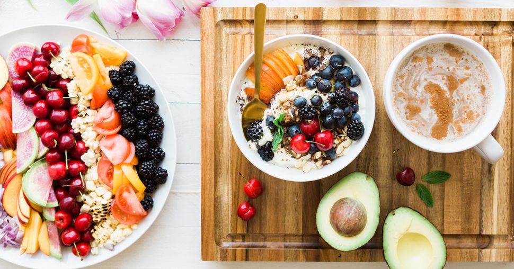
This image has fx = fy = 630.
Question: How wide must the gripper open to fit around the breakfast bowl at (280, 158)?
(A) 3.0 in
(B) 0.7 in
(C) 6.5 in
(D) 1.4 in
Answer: (C) 6.5 in

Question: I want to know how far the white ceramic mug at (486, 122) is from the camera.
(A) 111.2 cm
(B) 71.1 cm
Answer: (B) 71.1 cm

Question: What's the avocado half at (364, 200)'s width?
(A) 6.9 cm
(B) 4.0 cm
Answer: (A) 6.9 cm

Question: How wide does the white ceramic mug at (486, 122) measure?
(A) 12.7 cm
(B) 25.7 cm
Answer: (A) 12.7 cm

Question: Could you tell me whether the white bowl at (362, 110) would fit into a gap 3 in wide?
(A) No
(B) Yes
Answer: (A) No

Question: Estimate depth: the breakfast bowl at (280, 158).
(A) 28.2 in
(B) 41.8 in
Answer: (A) 28.2 in

